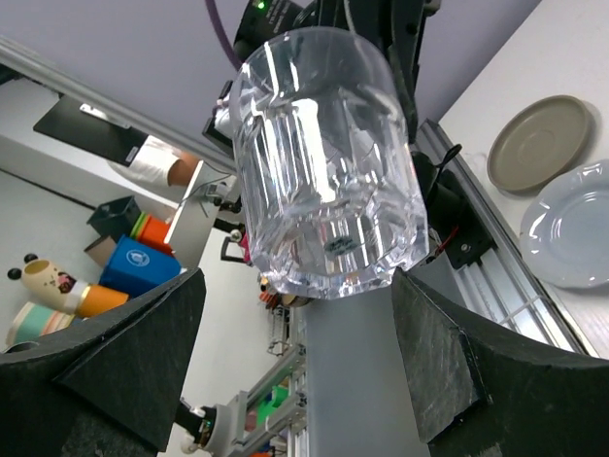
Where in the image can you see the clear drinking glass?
(327, 161)

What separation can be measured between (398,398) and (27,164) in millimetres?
3894

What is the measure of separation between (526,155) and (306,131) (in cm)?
49.7

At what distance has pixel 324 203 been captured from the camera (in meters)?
0.131

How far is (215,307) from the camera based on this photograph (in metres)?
3.242

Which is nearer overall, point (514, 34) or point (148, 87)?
point (514, 34)

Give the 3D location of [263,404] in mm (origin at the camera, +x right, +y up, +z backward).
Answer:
(-104, -452, -976)

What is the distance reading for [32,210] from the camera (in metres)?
3.317

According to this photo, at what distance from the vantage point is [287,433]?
2.711 feet

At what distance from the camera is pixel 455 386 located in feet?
0.266

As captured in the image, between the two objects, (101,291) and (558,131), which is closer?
(558,131)

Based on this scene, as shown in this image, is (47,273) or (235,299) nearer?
(47,273)

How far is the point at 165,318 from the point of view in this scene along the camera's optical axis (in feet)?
0.356

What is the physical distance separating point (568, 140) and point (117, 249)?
10.921 ft

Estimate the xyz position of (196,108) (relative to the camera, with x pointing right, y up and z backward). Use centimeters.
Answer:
(-22.7, 25.2, -80.3)

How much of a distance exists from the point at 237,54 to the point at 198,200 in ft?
2.661

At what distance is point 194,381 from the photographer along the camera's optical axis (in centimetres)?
280.8

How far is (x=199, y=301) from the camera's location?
0.140 metres
